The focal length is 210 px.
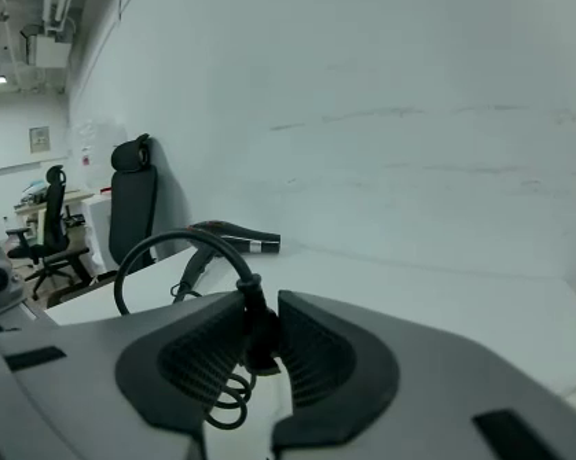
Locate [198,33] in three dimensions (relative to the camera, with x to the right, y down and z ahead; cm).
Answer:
(-29.2, -65.0, 46.5)

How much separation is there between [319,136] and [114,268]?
54.94 inches

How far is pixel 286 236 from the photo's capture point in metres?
0.57

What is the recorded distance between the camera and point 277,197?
53.8 centimetres

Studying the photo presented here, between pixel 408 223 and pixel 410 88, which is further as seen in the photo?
pixel 408 223

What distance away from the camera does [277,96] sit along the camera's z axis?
0.43m

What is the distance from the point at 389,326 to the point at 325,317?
26 mm

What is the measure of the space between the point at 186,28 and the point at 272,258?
855 mm

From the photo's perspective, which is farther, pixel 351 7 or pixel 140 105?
pixel 140 105

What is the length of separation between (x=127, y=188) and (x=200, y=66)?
68.5 cm

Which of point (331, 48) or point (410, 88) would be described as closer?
point (410, 88)

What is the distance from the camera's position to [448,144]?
0.31 metres

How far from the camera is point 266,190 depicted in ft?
1.80

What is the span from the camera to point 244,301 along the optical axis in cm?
10.8

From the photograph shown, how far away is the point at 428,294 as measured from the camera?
0.33 m

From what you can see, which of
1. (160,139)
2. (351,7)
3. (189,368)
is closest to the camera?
(189,368)

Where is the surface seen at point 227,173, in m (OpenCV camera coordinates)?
(-0.187, -0.172, 0.605)

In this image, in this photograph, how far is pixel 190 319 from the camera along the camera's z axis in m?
0.08

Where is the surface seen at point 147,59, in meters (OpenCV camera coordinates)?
(-0.664, -0.790, 0.647)

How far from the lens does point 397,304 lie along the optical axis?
0.33m

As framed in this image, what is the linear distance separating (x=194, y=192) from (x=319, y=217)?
1.638 feet

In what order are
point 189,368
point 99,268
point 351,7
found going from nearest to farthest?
1. point 189,368
2. point 351,7
3. point 99,268

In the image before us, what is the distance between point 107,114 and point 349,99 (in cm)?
175.9
